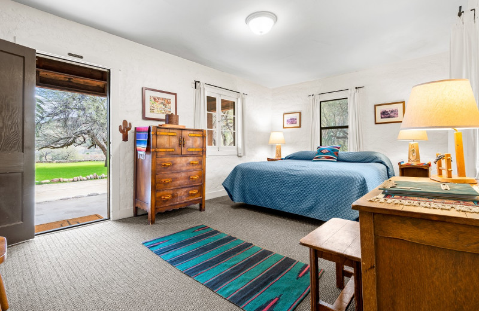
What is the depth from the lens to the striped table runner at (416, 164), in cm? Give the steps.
Edges: (398, 163), (430, 164)
Real size across the line of sight ≈ 39.2 cm
Size in the image = √((430 - 398)² + (164 - 163)²) = 32 px
Focal length ≈ 230 px
Distance from the camera = focal length · real size / size in the image = 230 · 39.2 / 32 = 281.8 cm
